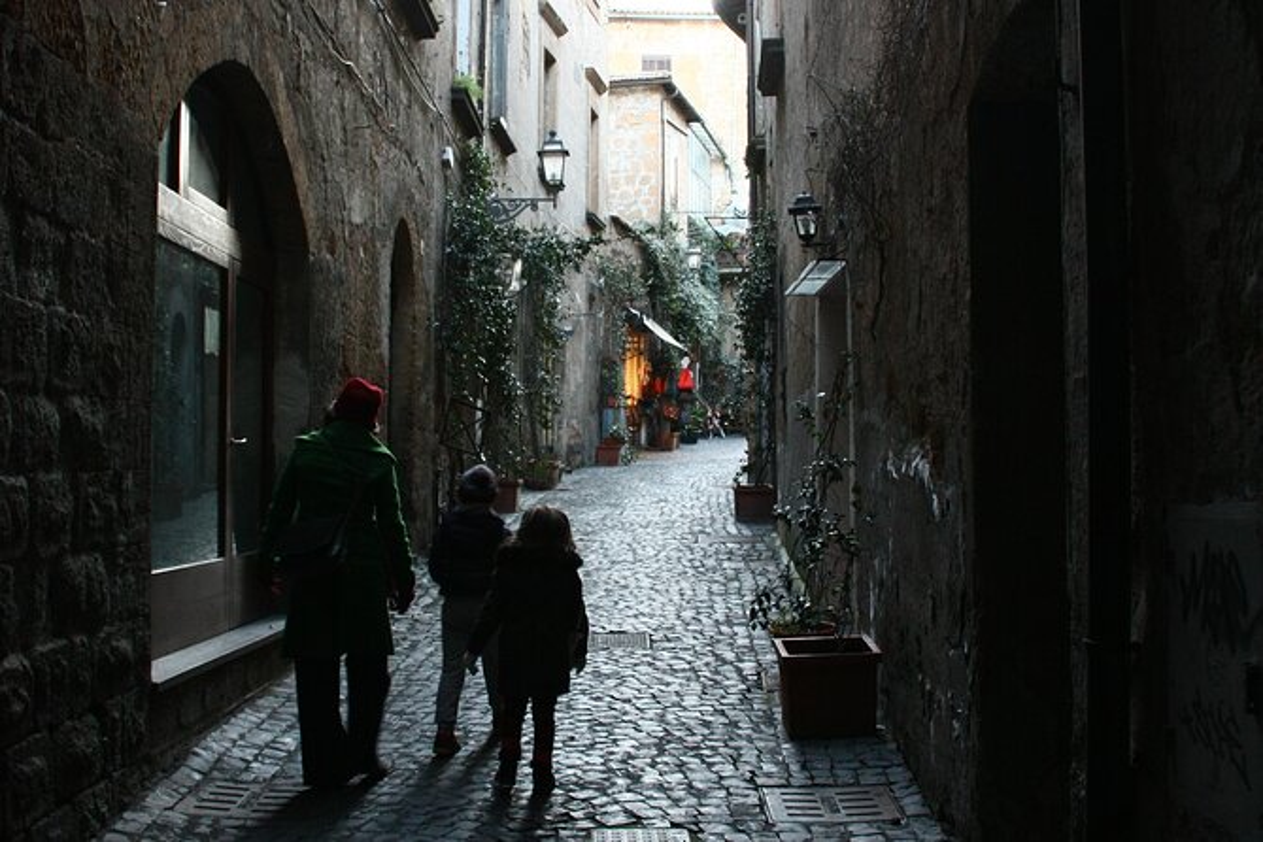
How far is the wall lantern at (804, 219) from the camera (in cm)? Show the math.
Opposite edges: (796, 195), (815, 242)
True size ≈ 31.2 cm
Size in pixels = √((815 − 796)² + (242 − 195)²) = 51 px
Focal length ≈ 1280 px
Distance from the camera = focal length × true size ÷ size in pixels = 1280 × 31.2 ÷ 51 = 783.1 cm
